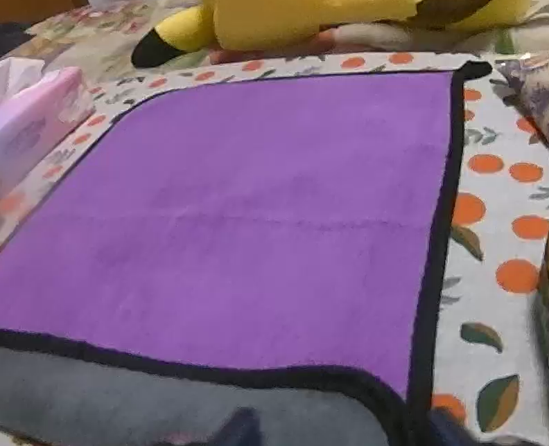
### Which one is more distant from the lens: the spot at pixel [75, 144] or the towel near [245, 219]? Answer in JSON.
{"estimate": "spot at pixel [75, 144]"}

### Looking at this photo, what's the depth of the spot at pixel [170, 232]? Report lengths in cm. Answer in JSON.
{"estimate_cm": 29.2}

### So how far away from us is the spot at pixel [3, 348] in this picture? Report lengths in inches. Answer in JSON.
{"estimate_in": 8.5}

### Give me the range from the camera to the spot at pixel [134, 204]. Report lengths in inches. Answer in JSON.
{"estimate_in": 12.8}

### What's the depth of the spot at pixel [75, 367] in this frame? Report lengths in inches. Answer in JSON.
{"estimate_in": 8.2}

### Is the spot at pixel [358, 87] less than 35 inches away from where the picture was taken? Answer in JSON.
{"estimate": true}

